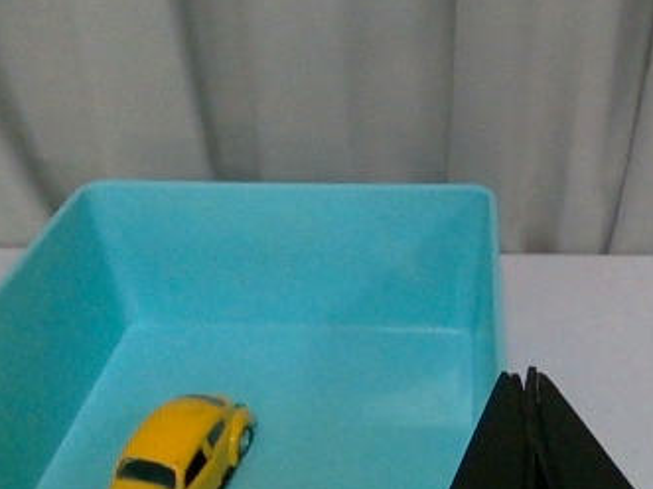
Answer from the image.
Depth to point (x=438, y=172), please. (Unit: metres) 0.534 metres
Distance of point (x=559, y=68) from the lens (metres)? 0.468 metres
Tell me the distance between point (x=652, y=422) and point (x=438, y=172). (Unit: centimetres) 21.3 centimetres
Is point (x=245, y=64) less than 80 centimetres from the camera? yep
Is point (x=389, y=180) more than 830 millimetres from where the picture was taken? nope
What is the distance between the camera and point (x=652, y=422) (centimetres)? 42.7 centimetres
